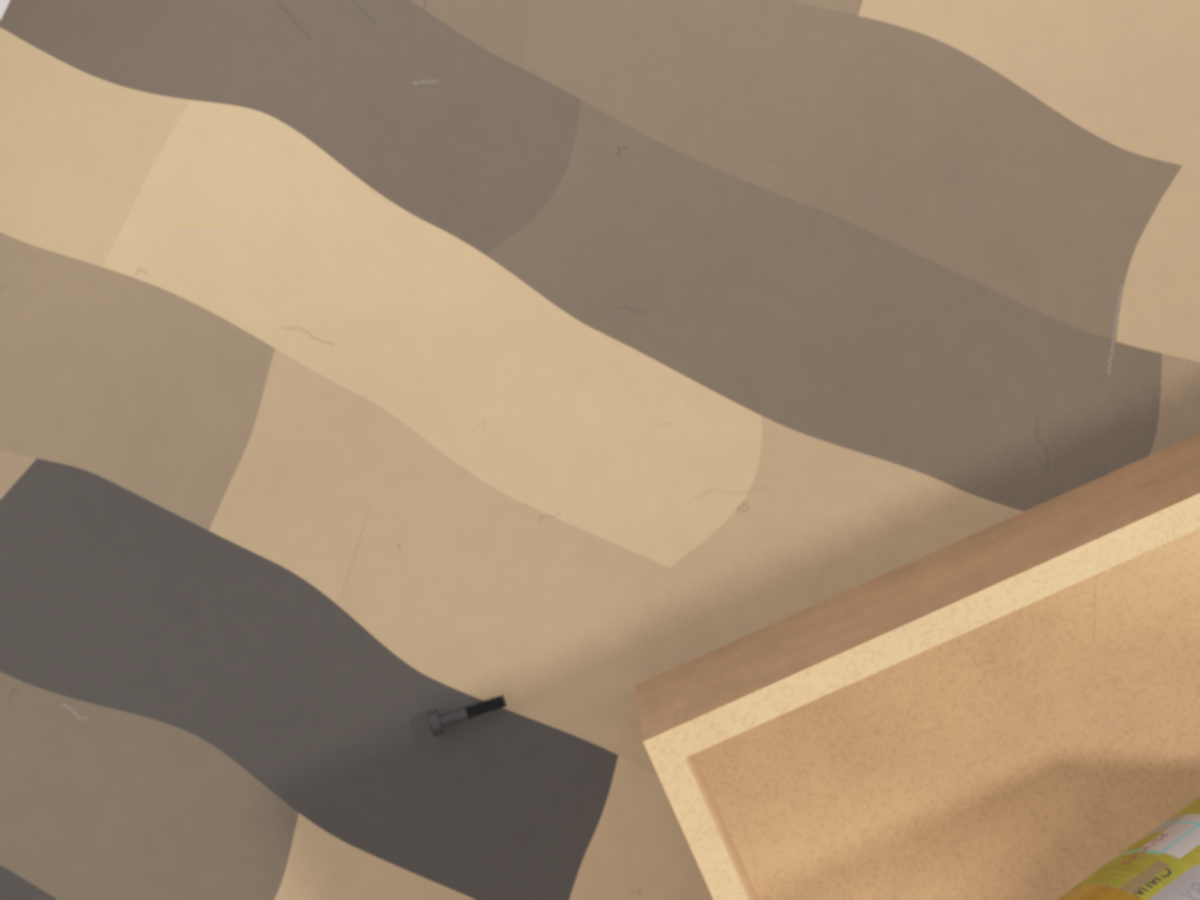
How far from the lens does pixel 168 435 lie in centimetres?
63.8

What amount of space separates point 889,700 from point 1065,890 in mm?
74

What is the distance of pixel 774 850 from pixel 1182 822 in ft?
0.436

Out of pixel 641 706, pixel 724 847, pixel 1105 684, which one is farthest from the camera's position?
pixel 1105 684

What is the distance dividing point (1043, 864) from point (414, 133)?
276 mm

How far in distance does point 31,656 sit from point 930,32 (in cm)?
31.4

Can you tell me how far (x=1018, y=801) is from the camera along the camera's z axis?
636 millimetres

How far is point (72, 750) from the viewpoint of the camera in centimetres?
63.9

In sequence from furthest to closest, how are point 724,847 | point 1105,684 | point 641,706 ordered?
point 1105,684, point 641,706, point 724,847

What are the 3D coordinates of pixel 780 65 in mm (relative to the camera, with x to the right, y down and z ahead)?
(52, -110, 638)

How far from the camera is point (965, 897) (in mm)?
636

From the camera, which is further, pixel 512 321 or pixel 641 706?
pixel 512 321

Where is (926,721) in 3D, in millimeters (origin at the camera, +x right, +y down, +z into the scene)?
(93, 78, 636)

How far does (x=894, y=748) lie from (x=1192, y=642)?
90 mm

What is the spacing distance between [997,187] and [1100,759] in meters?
0.166

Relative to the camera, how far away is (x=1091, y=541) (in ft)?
1.701

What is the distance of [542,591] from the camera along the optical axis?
639 mm

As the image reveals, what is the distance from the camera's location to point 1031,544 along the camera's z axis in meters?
0.560

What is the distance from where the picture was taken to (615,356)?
2.094ft

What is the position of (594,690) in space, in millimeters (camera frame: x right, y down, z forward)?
(-2, 69, 639)

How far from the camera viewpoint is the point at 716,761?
63.6 cm

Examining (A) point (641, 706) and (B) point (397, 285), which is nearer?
(A) point (641, 706)
